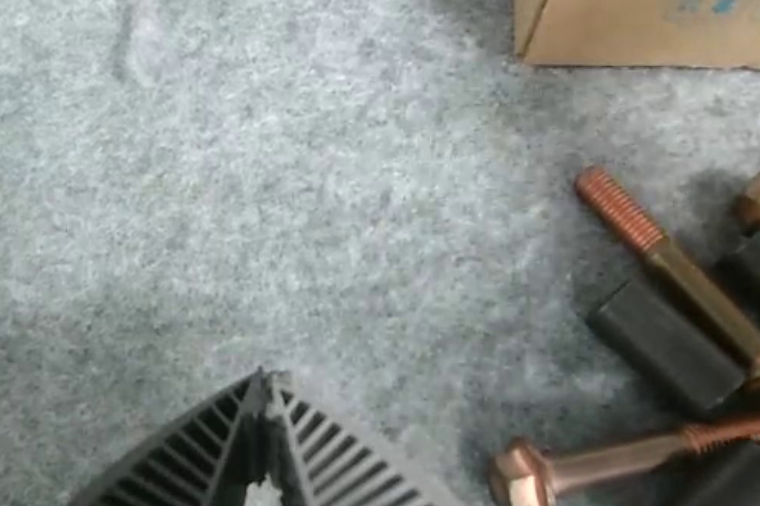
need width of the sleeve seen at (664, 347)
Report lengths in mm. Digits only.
16
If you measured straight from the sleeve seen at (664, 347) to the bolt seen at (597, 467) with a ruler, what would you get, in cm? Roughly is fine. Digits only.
3
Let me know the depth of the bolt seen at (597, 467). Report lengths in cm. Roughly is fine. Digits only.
16
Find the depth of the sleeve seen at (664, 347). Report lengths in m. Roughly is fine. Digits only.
0.17
